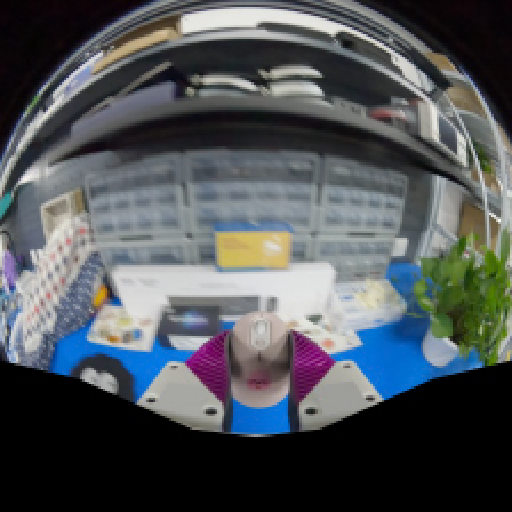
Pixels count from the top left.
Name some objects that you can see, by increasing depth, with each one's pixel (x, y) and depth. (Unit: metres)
1. yellow and blue box: [238, 245], 0.391 m
2. clear plastic organizer box: [140, 197], 0.391 m
3. clear plastic organizer box: [222, 186], 0.399 m
4. sticker sheet: [113, 325], 0.414 m
5. clear plastic organizer box: [355, 197], 0.434 m
6. clear plastic organizer box: [163, 250], 0.451 m
7. sticker sheet: [318, 330], 0.452 m
8. long white box: [302, 289], 0.453 m
9. clear plastic organizer box: [202, 250], 0.456 m
10. clear plastic organizer box: [353, 259], 0.517 m

